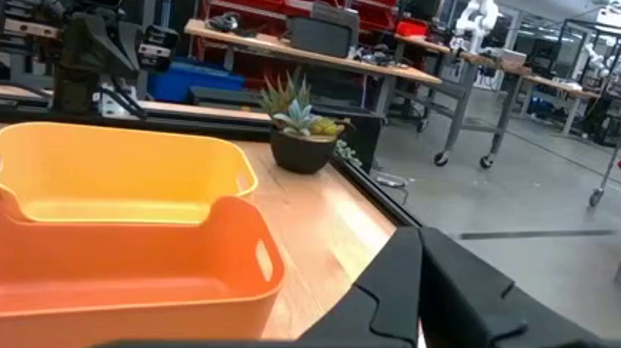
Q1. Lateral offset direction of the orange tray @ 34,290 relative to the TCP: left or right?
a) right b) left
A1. b) left

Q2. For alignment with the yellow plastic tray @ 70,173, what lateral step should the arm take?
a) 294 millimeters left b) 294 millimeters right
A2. a) 294 millimeters left

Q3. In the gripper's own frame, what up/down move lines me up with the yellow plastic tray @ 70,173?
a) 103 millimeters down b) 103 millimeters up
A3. a) 103 millimeters down

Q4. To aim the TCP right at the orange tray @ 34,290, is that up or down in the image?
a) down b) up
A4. a) down

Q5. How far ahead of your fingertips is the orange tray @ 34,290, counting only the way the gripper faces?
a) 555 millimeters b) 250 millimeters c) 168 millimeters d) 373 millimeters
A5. c) 168 millimeters

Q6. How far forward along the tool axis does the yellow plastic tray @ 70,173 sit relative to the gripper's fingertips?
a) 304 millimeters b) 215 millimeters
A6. a) 304 millimeters

